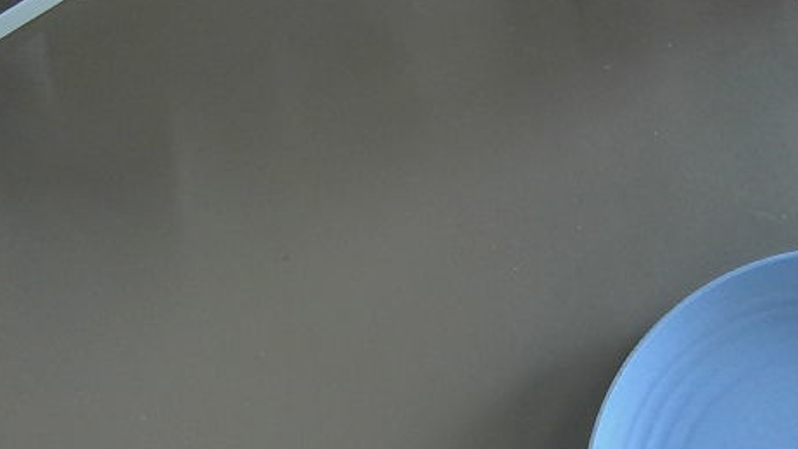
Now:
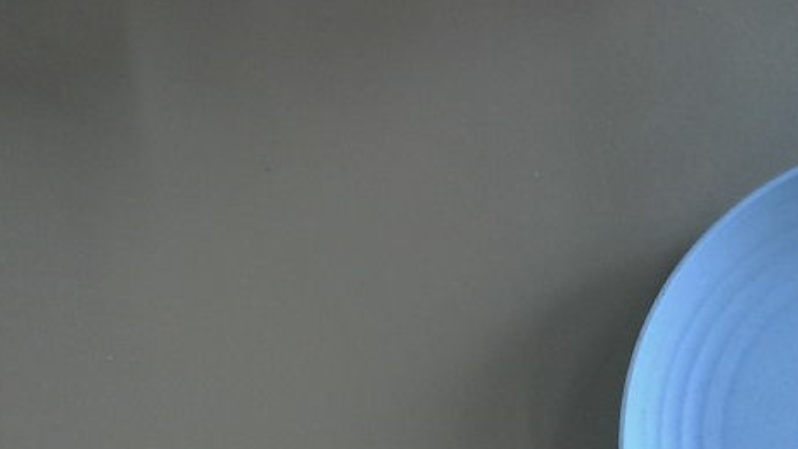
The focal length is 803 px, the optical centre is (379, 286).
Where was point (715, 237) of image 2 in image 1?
[666, 327]
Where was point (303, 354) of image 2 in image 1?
[311, 419]
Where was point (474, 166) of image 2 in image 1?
[462, 260]
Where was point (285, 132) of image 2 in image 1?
[302, 226]
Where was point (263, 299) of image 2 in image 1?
[278, 370]
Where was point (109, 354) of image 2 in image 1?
[142, 414]
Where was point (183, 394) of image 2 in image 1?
out of view
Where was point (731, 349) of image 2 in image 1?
[681, 424]
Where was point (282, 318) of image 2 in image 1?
[294, 387]
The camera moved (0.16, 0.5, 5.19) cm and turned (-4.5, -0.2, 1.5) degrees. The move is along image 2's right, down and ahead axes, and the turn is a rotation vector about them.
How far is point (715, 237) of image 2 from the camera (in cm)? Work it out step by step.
In image 1: (666, 327)
Lens distortion: small
Without the rotation = (666, 327) rotated by (4.5, 0.2, -1.5) degrees = (669, 256)
Parallax in x = 669 - 715 = -46 px
Pixels from centre = 669 - 379 = 290 px
Depth = (focal length × move right - pixels from centre × move ahead) / parallax = (803 × 0.16 - 290 × 5.19) / (-46) = (128.48 - 1505.1) / (-46) = -1376.62 / (-46) = 29.9 cm
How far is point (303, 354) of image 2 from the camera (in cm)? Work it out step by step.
In image 1: (311, 419)
Lens distortion: small
Without the rotation = (311, 419) rotated by (4.5, 0.2, -1.5) degrees = (317, 357)
Parallax in x = 317 - 303 = 14 px
Pixels from centre = 317 - 379 = -62 px
Depth = (focal length × move right - pixels from centre × move ahead) / parallax = (803 × 0.16 - (-62) × 5.19) / 14 = (128.48 - (-321.78)) / 14 = 450.26 / 14 = 32.2 cm
